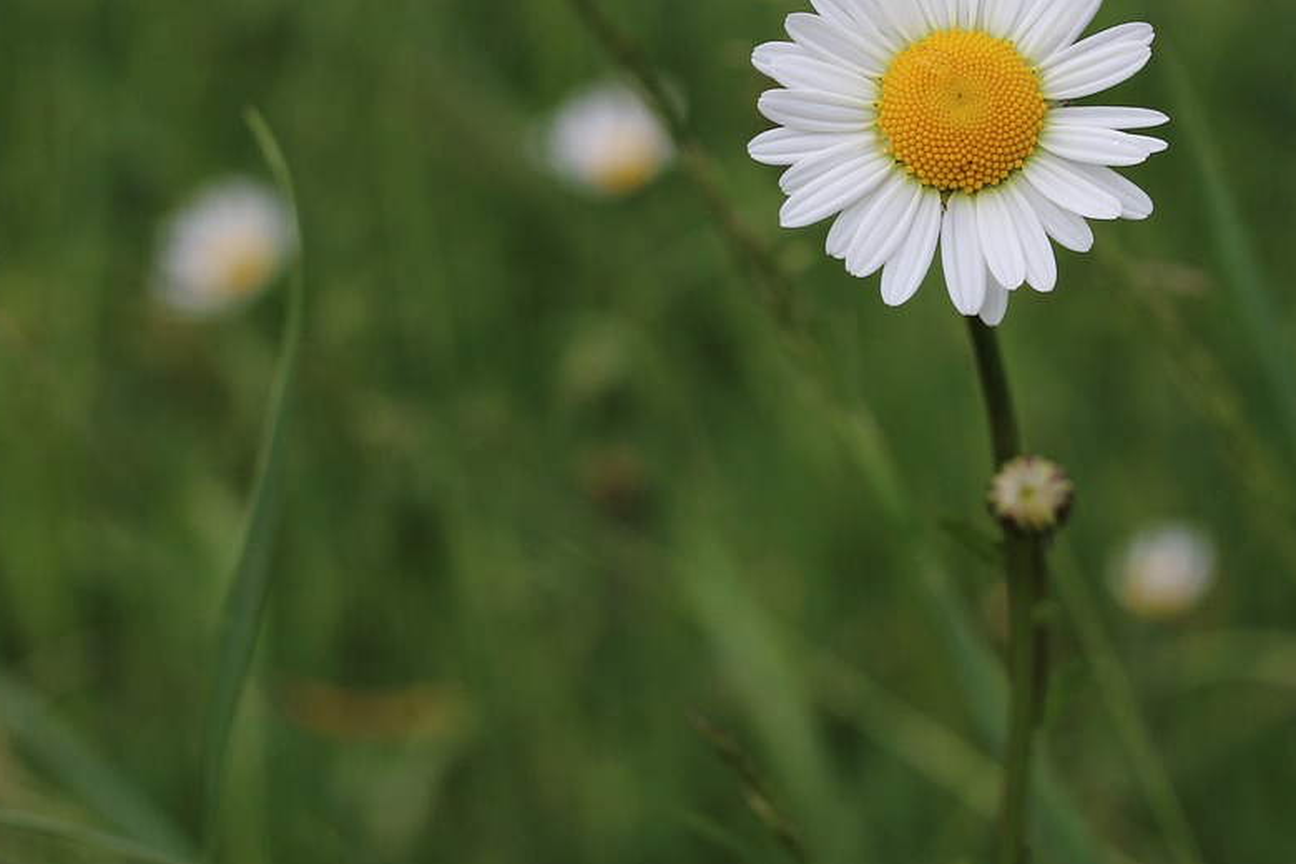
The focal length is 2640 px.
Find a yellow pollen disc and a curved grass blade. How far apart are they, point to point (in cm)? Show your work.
Yellow pollen disc: at (961, 110), depth ≈ 26.5 cm
Curved grass blade: at (263, 519), depth ≈ 27.3 cm
Gap across the image ≈ 8.4 cm
Depth gap = 27.3 - 26.5 = 0.8 cm
Straight-line distance = sqrt(gap across the image^2 + depth gap^2) = sqrt(8.4^2 + 0.8^2) = 8.4 cm
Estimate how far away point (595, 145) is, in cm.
62.0
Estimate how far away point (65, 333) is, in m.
0.558
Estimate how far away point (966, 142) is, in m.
0.265
